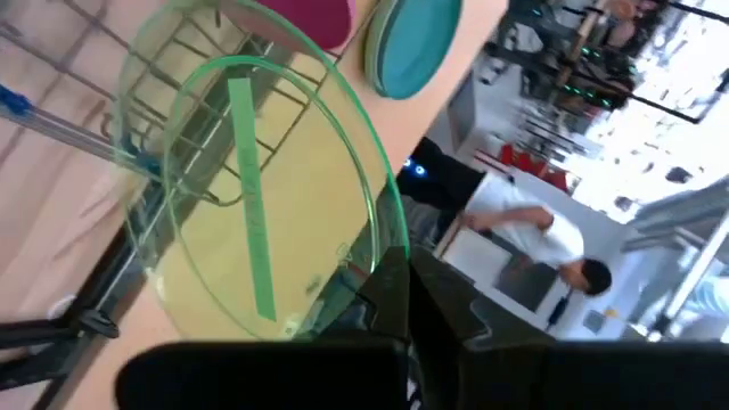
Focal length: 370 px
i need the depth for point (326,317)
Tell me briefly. Roughly 6 in.
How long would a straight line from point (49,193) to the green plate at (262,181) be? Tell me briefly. Approximately 14 in.
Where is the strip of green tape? The strip of green tape is on the clear round dish.
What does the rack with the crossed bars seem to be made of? Metal wire
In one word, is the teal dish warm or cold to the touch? Unknown
